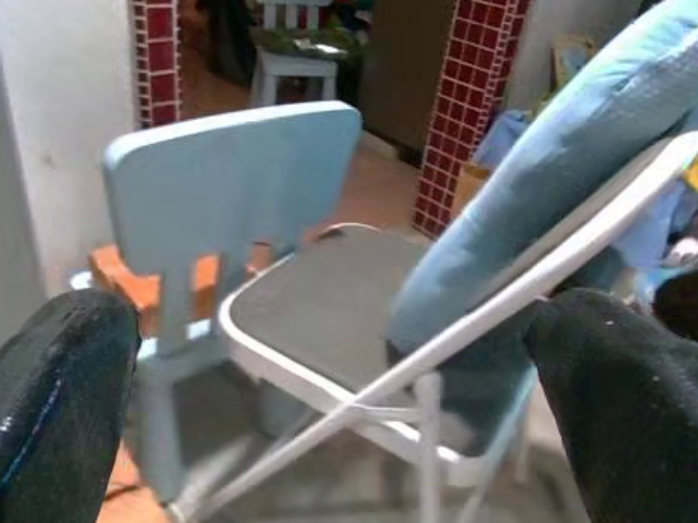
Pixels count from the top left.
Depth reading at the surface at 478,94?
Approximately 161.3 centimetres.
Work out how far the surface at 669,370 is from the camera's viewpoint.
Roughly 7.4 centimetres from the viewpoint.
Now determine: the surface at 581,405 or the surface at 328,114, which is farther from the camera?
The more distant is the surface at 328,114.
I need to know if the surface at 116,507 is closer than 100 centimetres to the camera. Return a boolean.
True
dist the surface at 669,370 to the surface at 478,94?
Roughly 162.6 centimetres.
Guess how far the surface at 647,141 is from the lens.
Around 50.5 centimetres.
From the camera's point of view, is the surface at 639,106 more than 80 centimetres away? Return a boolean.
False
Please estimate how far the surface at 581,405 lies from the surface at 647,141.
Just about 47.5 centimetres.
